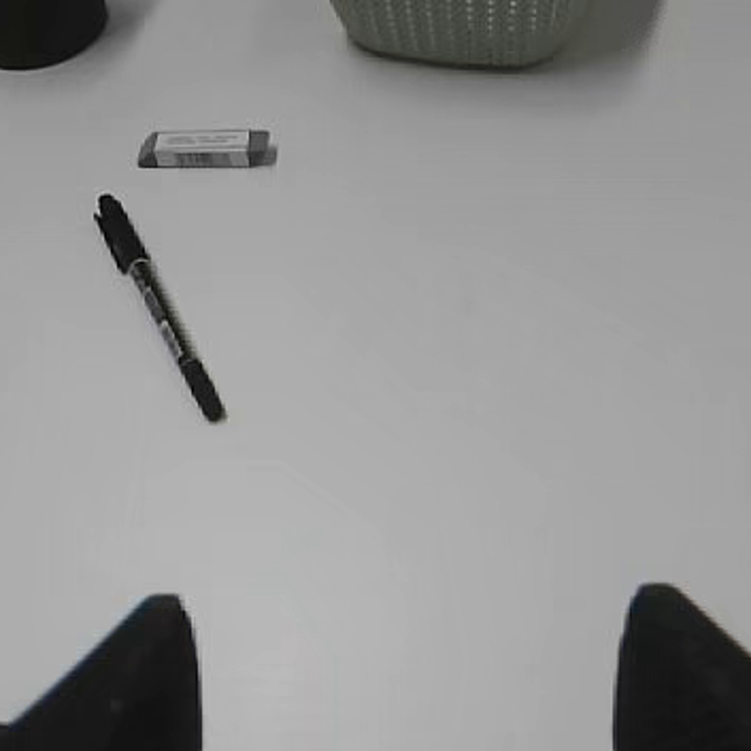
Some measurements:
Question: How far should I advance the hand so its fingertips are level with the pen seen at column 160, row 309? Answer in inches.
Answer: about 12.9in

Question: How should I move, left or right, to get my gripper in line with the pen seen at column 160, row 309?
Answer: left

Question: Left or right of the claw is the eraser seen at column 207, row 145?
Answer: left

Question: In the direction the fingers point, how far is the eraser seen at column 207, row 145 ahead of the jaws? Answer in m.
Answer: about 0.412m

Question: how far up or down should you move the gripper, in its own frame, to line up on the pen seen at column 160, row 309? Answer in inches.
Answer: down 2.1in

